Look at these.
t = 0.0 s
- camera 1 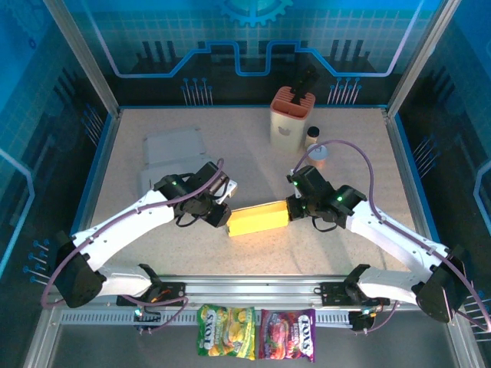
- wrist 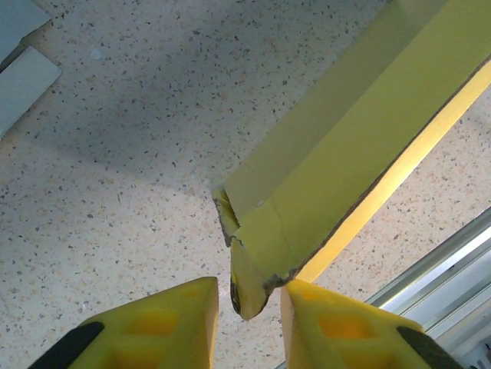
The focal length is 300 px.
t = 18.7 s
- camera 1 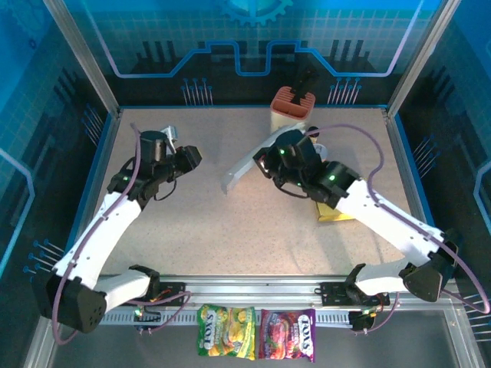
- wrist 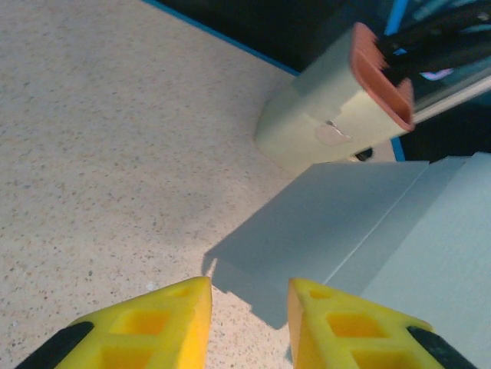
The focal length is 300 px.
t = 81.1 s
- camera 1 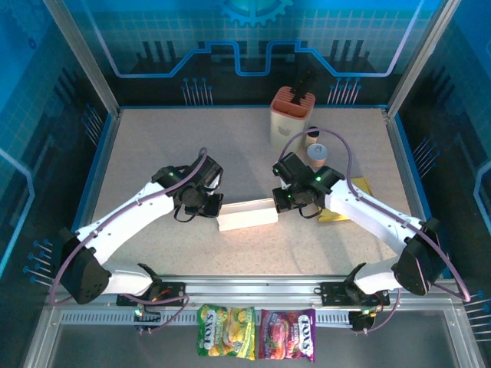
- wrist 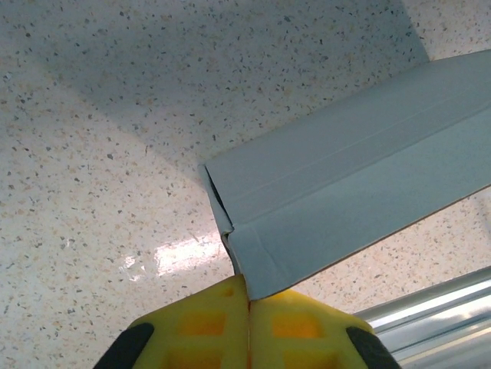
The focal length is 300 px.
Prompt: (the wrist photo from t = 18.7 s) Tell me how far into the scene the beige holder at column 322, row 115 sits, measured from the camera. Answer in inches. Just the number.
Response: 15.8

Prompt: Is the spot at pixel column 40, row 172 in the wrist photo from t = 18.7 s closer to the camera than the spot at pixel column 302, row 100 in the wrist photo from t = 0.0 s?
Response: No.

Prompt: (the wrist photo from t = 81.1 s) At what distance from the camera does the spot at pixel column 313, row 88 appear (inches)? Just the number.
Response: 8.7

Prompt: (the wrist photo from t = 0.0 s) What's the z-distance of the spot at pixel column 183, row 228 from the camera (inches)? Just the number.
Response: 9.1

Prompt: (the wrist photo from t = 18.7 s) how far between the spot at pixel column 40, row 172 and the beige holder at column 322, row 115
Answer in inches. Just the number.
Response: 13.3

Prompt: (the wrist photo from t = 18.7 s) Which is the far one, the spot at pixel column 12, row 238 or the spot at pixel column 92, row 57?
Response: spot at pixel column 92, row 57

